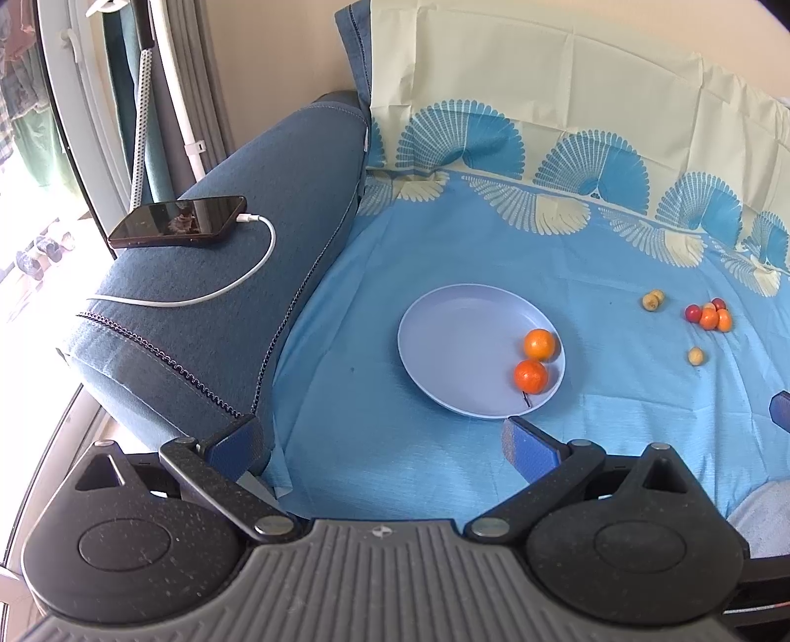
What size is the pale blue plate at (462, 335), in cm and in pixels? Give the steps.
Real size: about 19.2 cm
Edge pixels: (399, 324), (562, 378)
Apparent size = sqrt((562 - 399)^2 + (378 - 324)^2) = 172 px
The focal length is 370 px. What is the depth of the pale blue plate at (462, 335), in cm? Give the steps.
Depth = focal length * real size / apparent size = 370 * 19.2 / 172 = 41.3 cm
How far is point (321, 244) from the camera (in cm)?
48.6
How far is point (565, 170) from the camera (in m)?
0.615
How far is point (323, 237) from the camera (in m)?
0.493
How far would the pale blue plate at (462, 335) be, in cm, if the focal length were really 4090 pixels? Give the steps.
Depth = focal length * real size / apparent size = 4090 * 19.2 / 172 = 456.6 cm
